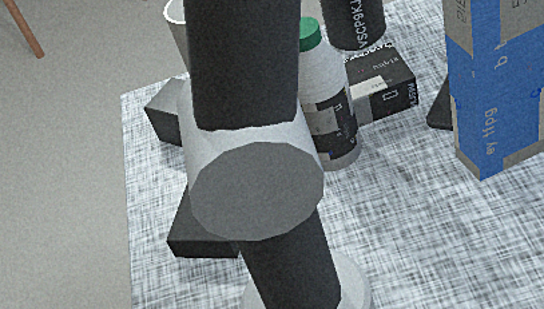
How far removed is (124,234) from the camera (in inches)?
61.27

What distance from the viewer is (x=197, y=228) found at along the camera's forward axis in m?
0.618

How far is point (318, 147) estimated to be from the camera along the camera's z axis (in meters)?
0.644

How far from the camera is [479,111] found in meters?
0.560

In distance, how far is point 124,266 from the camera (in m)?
1.488

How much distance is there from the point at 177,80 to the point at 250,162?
1.260ft

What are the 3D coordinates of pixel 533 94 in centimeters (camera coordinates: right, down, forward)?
(20.0, -4.5, 57.1)

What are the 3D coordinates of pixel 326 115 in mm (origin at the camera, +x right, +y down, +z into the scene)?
(46, -32, 617)

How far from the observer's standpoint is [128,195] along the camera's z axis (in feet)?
2.327

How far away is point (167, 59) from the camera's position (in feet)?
6.581

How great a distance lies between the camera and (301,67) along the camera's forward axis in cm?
59.4
